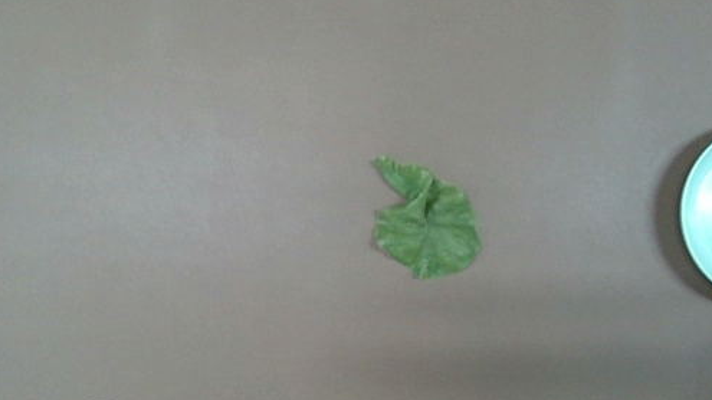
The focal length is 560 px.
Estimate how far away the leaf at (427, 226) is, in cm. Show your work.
True size ≈ 11.8 cm
Edge pixels: (426, 169), (428, 277)
Size in pixels = sqrt((428 - 426)^2 + (277 - 169)^2) = 108 px
Distance = focal length * true size / size in pixels = 560 * 11.8 / 108 = 61.2 cm
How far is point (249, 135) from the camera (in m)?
0.62
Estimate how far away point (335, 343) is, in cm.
61.9
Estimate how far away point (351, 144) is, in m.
0.62
